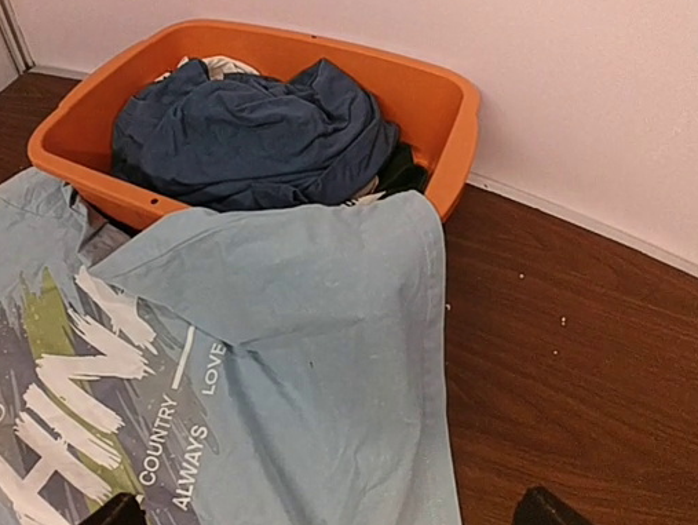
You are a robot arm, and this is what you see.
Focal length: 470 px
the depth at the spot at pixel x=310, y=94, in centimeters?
Around 45.2 centimeters.

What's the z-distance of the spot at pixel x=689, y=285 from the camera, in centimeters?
43.6 centimeters.

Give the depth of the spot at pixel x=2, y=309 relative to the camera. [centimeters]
Depth: 36.6 centimeters.

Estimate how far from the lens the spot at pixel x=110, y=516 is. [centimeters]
Looks like 7.5 centimeters.

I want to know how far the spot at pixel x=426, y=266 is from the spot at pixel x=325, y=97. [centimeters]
They're about 23.1 centimeters apart.

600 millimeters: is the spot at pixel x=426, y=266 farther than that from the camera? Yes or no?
No

